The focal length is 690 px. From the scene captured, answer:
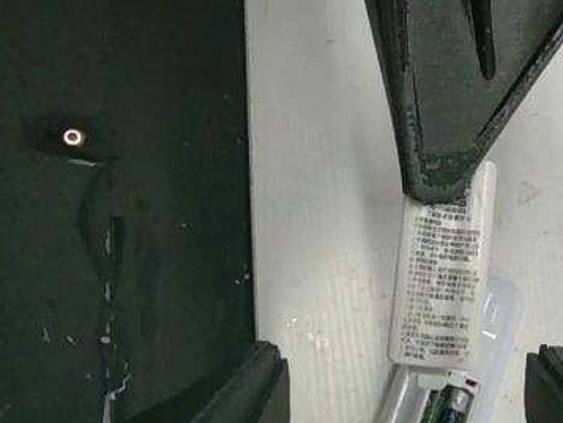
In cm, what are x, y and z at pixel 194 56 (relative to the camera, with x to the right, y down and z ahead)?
(-3.9, -7.3, 34.8)

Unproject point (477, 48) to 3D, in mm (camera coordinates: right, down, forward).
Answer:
(50, -42, 171)

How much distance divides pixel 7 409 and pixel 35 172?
10.0 centimetres

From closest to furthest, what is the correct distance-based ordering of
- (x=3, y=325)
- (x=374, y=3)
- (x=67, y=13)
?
(x=374, y=3)
(x=3, y=325)
(x=67, y=13)

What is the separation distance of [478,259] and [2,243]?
21.7cm

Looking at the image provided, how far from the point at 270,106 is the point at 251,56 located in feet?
0.089

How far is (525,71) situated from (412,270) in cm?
5.9

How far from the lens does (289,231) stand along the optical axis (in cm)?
33.2

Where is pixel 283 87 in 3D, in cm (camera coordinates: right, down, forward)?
(0.3, -6.1, 35.1)

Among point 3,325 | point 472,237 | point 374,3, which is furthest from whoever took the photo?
point 3,325

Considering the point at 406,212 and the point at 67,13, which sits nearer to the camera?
the point at 406,212

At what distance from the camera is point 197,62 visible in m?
0.347

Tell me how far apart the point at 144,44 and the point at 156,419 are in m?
0.271

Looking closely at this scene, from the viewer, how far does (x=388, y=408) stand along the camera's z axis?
0.305m

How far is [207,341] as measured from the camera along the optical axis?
0.313 m

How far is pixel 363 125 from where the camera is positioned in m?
0.351

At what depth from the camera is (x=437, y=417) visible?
11.76 inches

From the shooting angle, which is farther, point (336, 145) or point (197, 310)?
point (336, 145)

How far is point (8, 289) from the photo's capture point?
0.307 m

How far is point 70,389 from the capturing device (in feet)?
0.985

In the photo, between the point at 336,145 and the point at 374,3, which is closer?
the point at 374,3

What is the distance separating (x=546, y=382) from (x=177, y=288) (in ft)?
0.728

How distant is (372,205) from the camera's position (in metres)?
0.341
